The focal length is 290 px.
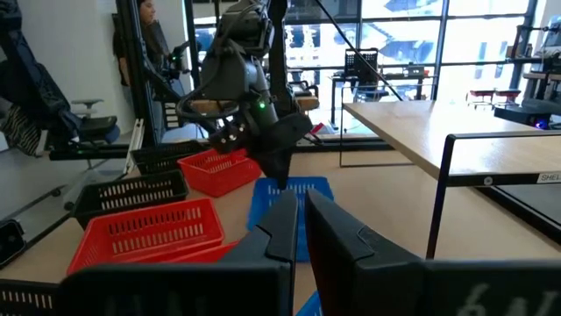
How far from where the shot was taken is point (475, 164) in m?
0.245

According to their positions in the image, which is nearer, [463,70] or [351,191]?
[351,191]

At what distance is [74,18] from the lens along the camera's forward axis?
286.9 cm

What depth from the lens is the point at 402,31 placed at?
322.2 centimetres

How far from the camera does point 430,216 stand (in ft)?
1.459

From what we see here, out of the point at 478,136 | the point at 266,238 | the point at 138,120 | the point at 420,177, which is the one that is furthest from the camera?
the point at 138,120

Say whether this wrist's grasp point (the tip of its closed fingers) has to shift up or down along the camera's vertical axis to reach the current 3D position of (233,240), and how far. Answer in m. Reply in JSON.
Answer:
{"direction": "down", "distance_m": 0.096}

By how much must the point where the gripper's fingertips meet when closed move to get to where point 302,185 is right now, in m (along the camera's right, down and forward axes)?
(0.029, 0.026, 0.373)

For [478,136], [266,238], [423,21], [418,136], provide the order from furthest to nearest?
[423,21]
[418,136]
[478,136]
[266,238]

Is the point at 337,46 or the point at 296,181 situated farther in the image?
the point at 337,46

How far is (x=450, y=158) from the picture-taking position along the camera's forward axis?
0.767 feet

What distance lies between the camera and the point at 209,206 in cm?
39.6

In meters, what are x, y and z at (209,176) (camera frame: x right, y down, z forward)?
(-0.126, 0.033, 0.518)

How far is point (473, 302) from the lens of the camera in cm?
3.7

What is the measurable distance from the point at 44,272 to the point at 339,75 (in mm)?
3186

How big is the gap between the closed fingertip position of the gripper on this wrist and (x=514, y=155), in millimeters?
242

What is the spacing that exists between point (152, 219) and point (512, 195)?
564 millimetres

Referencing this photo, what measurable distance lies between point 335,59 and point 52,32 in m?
2.986

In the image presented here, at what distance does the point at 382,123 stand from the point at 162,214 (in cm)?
33.2

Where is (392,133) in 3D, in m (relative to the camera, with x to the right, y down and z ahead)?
(0.139, -0.031, 0.351)

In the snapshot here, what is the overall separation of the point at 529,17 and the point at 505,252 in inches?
157.98

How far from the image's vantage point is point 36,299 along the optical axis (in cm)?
26.8

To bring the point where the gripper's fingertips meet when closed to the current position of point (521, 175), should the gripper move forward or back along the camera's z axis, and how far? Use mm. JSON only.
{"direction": "forward", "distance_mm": 126}

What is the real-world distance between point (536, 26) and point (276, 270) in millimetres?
4319

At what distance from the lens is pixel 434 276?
0.036 meters

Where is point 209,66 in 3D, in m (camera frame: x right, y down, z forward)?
(-0.087, -0.115, 0.354)
